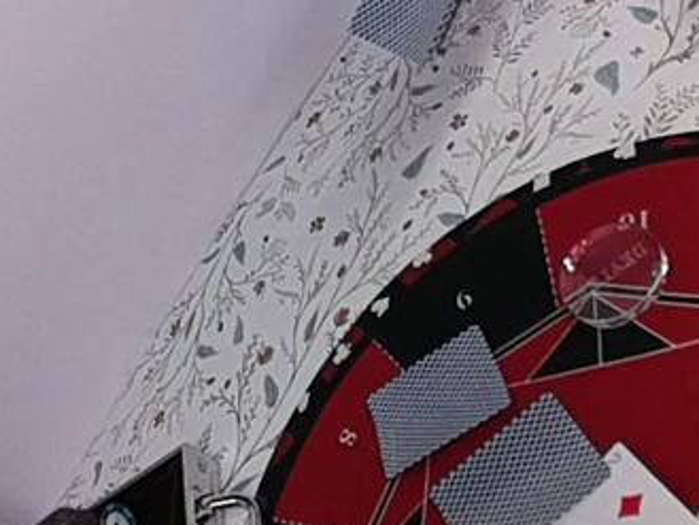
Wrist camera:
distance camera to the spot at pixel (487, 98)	53 centimetres.
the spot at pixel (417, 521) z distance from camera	37 centimetres.
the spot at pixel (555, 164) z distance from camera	44 centimetres.
